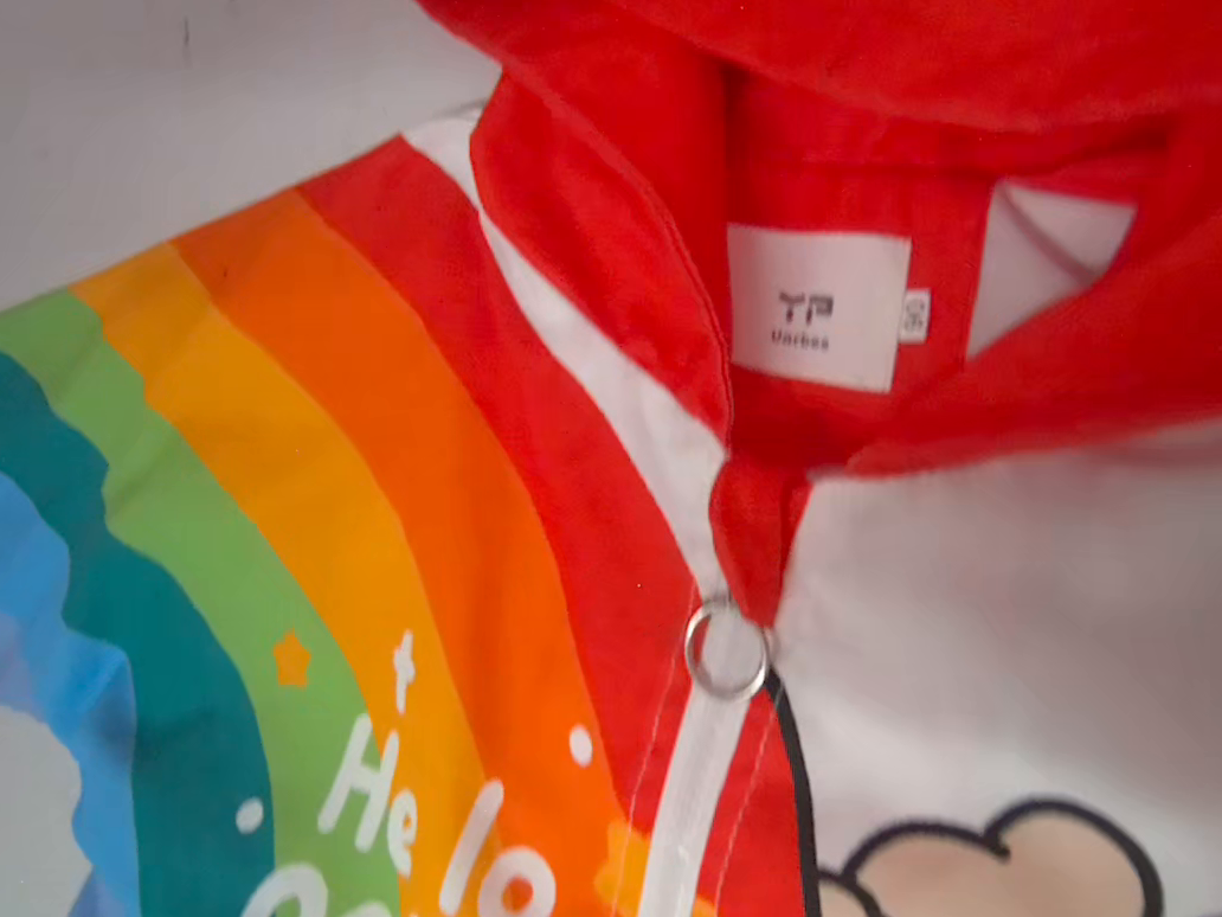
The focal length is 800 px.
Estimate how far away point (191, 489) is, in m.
0.248
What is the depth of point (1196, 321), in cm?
15.1
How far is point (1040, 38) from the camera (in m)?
0.146
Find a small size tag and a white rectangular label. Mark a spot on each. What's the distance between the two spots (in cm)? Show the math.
Small size tag: pixel (919, 294), depth ≈ 17.5 cm
White rectangular label: pixel (816, 284), depth ≈ 18.5 cm
Offset across the image ≈ 2.2 cm
Depth offset = 18.5 - 17.5 = 1.0 cm
Straight-line distance = √(offset across the image² + depth offset²) = √(2.2² + 1.0²) = 2.4 cm
